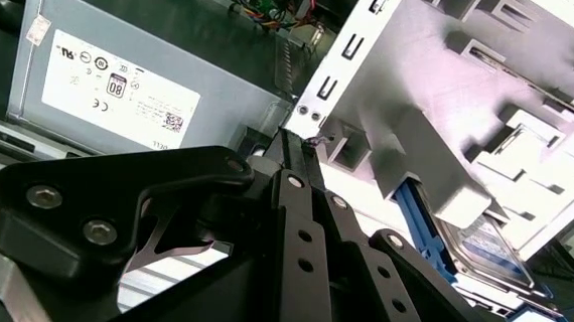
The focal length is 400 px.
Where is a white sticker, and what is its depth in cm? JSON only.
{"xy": [96, 86], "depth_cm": 21.0}
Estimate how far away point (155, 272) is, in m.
0.48
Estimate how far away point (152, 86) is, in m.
0.21
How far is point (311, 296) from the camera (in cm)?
7.5
